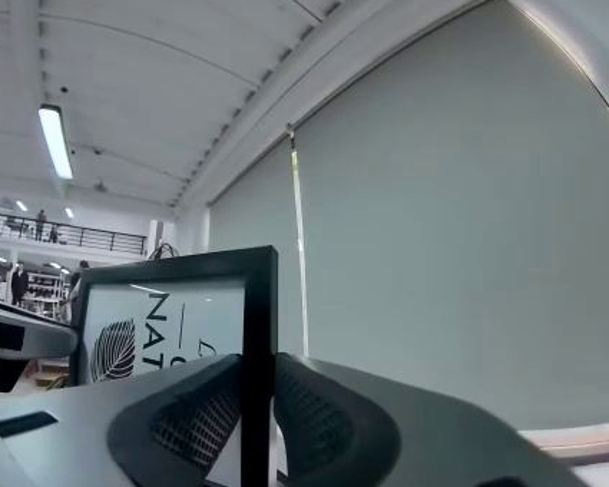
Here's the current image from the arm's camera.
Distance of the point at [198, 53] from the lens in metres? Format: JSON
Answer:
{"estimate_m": 1.33}
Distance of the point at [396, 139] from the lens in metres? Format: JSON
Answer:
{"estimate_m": 1.23}
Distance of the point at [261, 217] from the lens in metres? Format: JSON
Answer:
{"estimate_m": 2.12}
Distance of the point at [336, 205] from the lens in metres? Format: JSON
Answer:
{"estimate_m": 1.49}
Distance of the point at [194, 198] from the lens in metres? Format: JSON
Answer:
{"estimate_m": 3.21}
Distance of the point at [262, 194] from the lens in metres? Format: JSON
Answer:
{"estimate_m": 2.16}
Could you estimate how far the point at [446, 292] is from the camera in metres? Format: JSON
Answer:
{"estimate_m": 0.95}
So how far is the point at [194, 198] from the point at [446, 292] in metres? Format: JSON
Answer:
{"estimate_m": 3.48}
